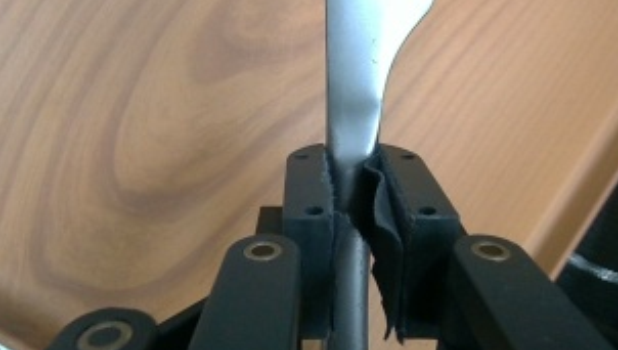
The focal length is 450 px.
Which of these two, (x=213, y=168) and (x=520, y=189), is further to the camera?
(x=520, y=189)

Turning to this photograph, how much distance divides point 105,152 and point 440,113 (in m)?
0.12

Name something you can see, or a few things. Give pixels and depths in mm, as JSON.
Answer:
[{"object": "knife", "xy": [367, 48], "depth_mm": 91}, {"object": "wooden tray", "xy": [91, 109], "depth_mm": 131}]

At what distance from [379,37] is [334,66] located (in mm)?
11

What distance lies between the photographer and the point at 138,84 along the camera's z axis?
0.442 feet

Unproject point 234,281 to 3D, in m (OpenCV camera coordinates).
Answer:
(-0.011, 0.016, 0.067)

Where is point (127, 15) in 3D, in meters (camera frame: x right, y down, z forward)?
(-0.053, -0.047, 0.134)

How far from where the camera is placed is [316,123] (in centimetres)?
15.3

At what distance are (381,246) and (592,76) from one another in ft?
0.54

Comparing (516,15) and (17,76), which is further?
(516,15)

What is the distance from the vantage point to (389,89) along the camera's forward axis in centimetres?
16.2

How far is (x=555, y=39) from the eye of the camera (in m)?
0.19

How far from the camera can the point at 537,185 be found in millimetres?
184

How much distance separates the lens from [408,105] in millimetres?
165

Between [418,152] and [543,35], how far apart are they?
0.08m

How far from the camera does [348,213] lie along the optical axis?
99 millimetres

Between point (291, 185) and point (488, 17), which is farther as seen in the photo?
point (488, 17)

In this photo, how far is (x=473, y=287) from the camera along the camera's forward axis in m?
0.07
